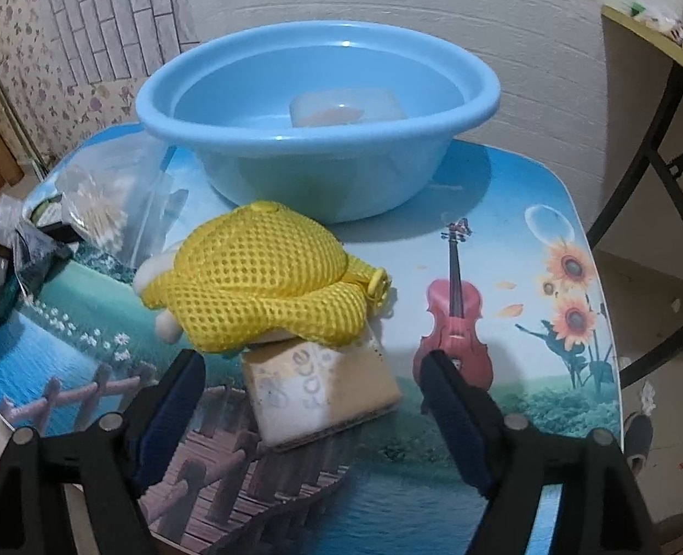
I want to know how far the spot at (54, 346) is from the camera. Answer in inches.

6.4

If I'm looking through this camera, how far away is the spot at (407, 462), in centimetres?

13.9

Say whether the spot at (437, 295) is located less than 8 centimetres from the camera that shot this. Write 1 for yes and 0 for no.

0

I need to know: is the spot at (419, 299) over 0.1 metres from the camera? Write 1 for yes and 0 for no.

1

